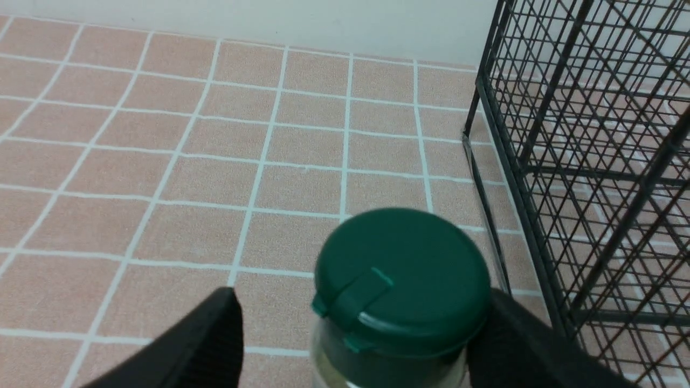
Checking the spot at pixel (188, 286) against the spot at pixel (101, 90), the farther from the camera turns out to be the spot at pixel (101, 90).
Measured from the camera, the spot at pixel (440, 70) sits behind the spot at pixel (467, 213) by 11.2 cm.
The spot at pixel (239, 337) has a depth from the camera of 11.3 cm.
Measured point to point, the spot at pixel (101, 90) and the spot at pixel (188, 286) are 16.7 cm apart.
